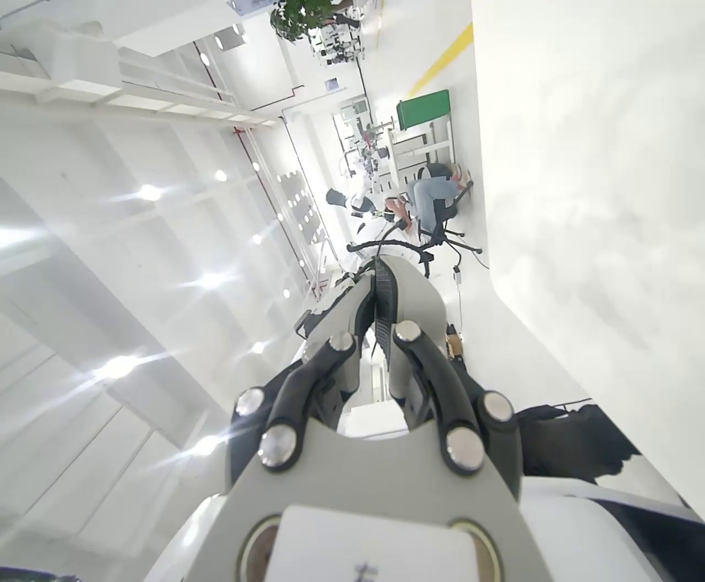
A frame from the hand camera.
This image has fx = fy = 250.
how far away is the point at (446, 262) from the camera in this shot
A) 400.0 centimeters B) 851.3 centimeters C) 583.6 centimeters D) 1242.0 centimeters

A)

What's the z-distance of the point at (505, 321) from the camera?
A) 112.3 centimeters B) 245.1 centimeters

B)

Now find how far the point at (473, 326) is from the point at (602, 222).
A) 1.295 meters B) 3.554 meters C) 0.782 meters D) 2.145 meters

B)

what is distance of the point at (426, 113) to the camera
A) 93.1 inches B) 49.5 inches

A)

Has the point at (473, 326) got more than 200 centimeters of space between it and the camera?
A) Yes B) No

A)

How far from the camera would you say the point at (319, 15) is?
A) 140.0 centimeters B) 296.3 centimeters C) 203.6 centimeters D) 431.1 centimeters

D)

